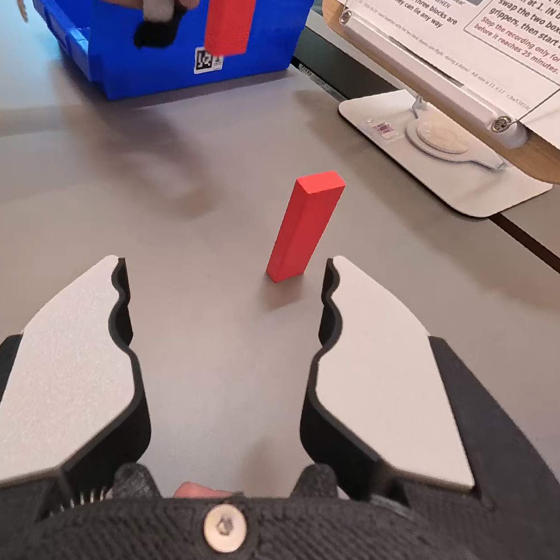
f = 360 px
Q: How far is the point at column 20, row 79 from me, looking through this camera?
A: approx. 36.6 cm
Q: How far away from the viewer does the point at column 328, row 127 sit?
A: approx. 44.6 cm
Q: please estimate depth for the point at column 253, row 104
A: approx. 44.2 cm
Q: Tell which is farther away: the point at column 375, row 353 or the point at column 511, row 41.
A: the point at column 511, row 41
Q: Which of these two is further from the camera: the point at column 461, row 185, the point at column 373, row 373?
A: the point at column 461, row 185
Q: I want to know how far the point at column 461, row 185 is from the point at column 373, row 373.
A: approx. 39.8 cm
